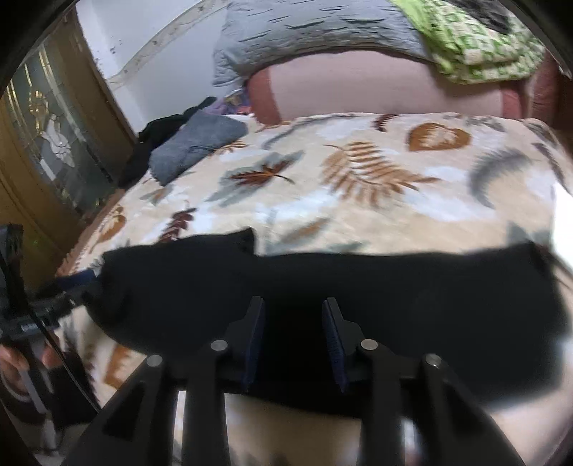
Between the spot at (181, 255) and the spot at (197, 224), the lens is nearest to the spot at (181, 255).
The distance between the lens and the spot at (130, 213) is 41.9 centimeters.
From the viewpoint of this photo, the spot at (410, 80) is 35.1 centimeters away.
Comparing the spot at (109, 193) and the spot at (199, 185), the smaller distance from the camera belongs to the spot at (199, 185).
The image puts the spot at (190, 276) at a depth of 21.2 centimeters.
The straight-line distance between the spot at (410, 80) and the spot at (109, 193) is 135.6 centimeters.
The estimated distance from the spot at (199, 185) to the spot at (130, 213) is 21.2 centimeters.
